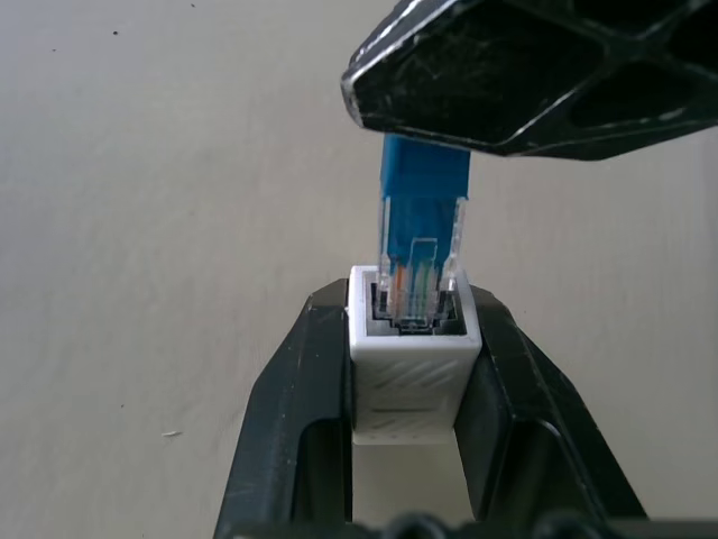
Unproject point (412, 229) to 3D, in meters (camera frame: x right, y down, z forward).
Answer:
(0.008, -0.006, 0.066)

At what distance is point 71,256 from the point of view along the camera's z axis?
0.326 ft

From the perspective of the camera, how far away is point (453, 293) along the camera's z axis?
7.8 centimetres

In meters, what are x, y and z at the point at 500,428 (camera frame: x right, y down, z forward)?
(0.019, 0.022, 0.061)

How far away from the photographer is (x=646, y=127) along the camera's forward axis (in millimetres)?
57

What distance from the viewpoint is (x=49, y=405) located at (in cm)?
8.7

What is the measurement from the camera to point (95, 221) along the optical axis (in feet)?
0.341

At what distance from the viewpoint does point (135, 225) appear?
10.6 cm

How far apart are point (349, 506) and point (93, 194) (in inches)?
3.62

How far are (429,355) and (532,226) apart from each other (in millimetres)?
79

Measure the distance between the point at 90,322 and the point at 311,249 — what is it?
52 mm

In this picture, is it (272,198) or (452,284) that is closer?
(452,284)

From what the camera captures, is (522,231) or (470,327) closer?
(470,327)

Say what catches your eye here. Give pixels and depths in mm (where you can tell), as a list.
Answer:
- white coupler [411, 354]: 69 mm
- blue cable [422, 212]

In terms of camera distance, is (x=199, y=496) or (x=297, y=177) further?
(x=297, y=177)

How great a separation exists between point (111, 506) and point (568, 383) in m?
0.085

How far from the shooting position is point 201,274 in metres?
0.104

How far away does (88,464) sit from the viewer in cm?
8.5
